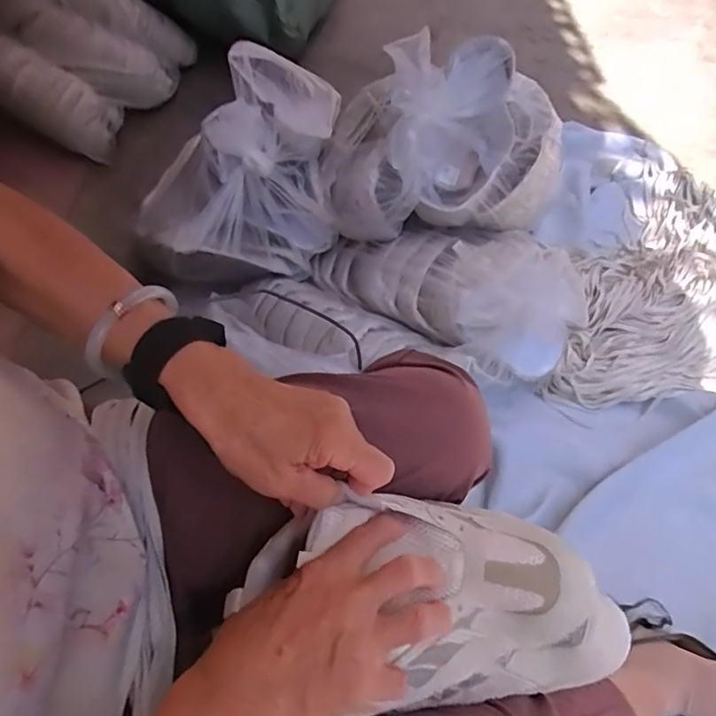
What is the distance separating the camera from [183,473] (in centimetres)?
42.9

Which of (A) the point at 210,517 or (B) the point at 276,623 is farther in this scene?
(A) the point at 210,517

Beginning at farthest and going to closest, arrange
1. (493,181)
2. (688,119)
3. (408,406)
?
1. (688,119)
2. (493,181)
3. (408,406)

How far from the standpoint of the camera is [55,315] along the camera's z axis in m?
0.33

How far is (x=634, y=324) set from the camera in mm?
917

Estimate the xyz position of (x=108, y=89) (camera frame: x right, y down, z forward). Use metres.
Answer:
(-0.567, -0.611, 1.257)

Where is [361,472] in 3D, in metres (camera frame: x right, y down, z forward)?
(0.002, 0.069, 0.332)

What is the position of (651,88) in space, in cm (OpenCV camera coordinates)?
(76.3, -70.0, 143.6)

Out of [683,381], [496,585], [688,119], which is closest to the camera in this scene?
[496,585]

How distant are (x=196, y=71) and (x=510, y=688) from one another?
1521mm

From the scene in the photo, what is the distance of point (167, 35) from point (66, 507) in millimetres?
1422

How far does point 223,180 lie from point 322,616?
0.62m

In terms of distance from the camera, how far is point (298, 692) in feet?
0.90

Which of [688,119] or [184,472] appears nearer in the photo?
[184,472]

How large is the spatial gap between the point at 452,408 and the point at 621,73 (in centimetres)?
148.6

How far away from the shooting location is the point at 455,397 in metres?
0.41

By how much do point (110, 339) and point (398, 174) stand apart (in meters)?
0.52

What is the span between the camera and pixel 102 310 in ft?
1.05

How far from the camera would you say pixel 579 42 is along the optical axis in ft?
5.19

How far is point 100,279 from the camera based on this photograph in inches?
12.82

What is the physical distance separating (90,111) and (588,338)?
1139 mm

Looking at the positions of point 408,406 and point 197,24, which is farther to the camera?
point 197,24

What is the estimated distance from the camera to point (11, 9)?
120.2 centimetres
